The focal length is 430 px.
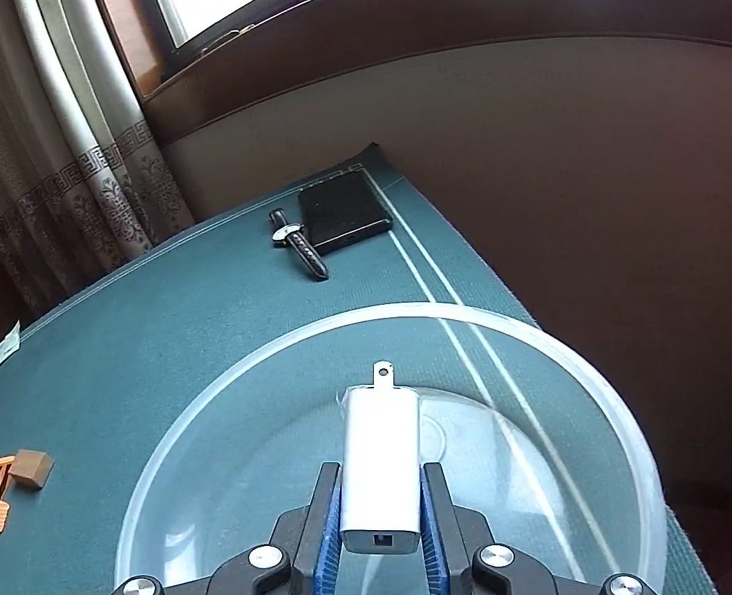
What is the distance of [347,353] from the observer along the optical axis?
22.5 centimetres

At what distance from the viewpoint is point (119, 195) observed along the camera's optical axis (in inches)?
27.47

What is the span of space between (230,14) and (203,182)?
32.3 cm

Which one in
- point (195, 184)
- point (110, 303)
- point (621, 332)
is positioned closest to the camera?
point (110, 303)

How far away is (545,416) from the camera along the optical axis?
6.90 inches

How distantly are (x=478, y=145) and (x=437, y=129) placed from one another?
54 mm

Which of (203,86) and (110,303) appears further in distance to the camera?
(203,86)

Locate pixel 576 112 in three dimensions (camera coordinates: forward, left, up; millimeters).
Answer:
(387, -219, 207)

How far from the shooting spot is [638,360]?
1.700ft

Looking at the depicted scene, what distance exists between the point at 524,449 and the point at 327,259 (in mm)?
236

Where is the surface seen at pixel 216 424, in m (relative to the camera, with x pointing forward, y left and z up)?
(0.209, 0.081, -0.065)

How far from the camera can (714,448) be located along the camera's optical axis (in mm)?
509

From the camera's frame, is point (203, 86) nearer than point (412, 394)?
No

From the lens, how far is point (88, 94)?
0.610 meters

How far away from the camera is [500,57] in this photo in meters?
0.394

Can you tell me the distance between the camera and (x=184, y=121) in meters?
0.669

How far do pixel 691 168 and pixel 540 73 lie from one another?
7.48 inches

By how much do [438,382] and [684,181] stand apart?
38.2cm

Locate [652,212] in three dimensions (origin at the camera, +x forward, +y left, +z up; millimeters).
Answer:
(400, -322, 110)

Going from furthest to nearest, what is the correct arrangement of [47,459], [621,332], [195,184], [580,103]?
[195,184], [621,332], [580,103], [47,459]

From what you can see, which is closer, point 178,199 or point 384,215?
point 384,215

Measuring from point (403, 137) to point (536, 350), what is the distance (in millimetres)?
414

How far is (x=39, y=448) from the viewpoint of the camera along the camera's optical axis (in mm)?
289
